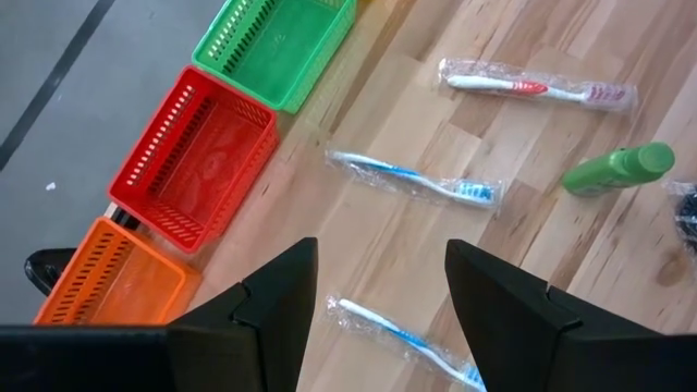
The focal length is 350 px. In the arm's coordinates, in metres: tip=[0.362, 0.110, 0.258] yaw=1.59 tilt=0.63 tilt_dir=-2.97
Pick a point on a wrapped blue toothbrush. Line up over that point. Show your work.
Wrapped blue toothbrush: pixel (405, 341)
Spot straight below the gripper: (390, 285)
Error right in the picture ~ 0.013 m
Error up in the picture ~ -0.051 m
Picture right, in the arm's axes = (cos(yaw), sin(yaw)) = (cos(1.59), sin(1.59)) = (-0.019, 1.000)
Picture up, in the arm's axes = (-sin(yaw), cos(yaw)) = (-1.000, -0.019)
Move = error right * picture right + error up * picture up = 0.013 * (-0.019, 1.000) + (-0.051) * (-1.000, -0.019) = (0.051, 0.014) m
Goal = tip + move = (0.362, 0.110) + (0.051, 0.014) = (0.413, 0.124) m
Distance to move = sqrt(0.051**2 + 0.014**2) = 0.053 m
Lined up before the move (within 0.02 m)? 0.053 >= 0.02, so no
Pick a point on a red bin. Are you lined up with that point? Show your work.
Red bin: pixel (196, 161)
Spot straight below the gripper: (390, 285)
Error right in the picture ~ -0.205 m
Error up in the picture ~ 0.131 m
Picture right, in the arm's axes = (cos(yaw), sin(yaw)) = (cos(1.59), sin(1.59)) = (-0.019, 1.000)
Picture up, in the arm's axes = (-sin(yaw), cos(yaw)) = (-1.000, -0.019)
Move = error right * picture right + error up * picture up = -0.205 * (-0.019, 1.000) + 0.131 * (-1.000, -0.019) = (-0.127, -0.207) m
Goal = tip + move = (0.362, 0.110) + (-0.127, -0.207) = (0.235, -0.097) m
Distance to move = sqrt((-0.127)**2 + (-0.207)**2) = 0.243 m
Lined up (within 0.02 m)? 0.243 >= 0.02, so no
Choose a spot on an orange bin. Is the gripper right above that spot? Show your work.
Orange bin: pixel (114, 283)
Spot straight below the gripper: (390, 285)
Error right in the picture ~ -0.295 m
Error up in the picture ~ 0.003 m
Picture right, in the arm's axes = (cos(yaw), sin(yaw)) = (cos(1.59), sin(1.59)) = (-0.019, 1.000)
Picture up, in the arm's axes = (-sin(yaw), cos(yaw)) = (-1.000, -0.019)
Move = error right * picture right + error up * picture up = -0.295 * (-0.019, 1.000) + 0.003 * (-1.000, -0.019) = (0.003, -0.295) m
Goal = tip + move = (0.362, 0.110) + (0.003, -0.295) = (0.365, -0.185) m
Distance to move = sqrt(0.003**2 + (-0.295)**2) = 0.295 m
Lined up (within 0.02 m)? 0.295 >= 0.02, so no
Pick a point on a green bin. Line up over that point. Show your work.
Green bin: pixel (278, 44)
Spot straight below the gripper: (390, 285)
Error right in the picture ~ -0.115 m
Error up in the picture ~ 0.261 m
Picture right, in the arm's axes = (cos(yaw), sin(yaw)) = (cos(1.59), sin(1.59)) = (-0.019, 1.000)
Picture up, in the arm's axes = (-sin(yaw), cos(yaw)) = (-1.000, -0.019)
Move = error right * picture right + error up * picture up = -0.115 * (-0.019, 1.000) + 0.261 * (-1.000, -0.019) = (-0.259, -0.120) m
Goal = tip + move = (0.362, 0.110) + (-0.259, -0.120) = (0.103, -0.010) m
Distance to move = sqrt((-0.259)**2 + (-0.120)**2) = 0.285 m
Lined up before the move (within 0.02 m)? 0.285 >= 0.02, so no
